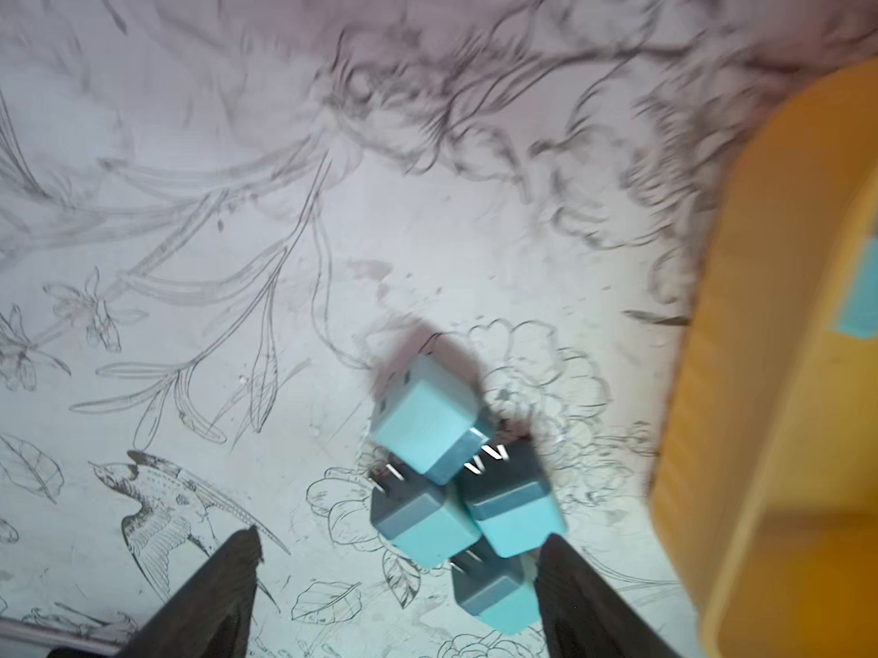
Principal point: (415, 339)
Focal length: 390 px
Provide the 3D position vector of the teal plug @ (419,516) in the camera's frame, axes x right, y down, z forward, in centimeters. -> (0.8, 8.3, 19.1)
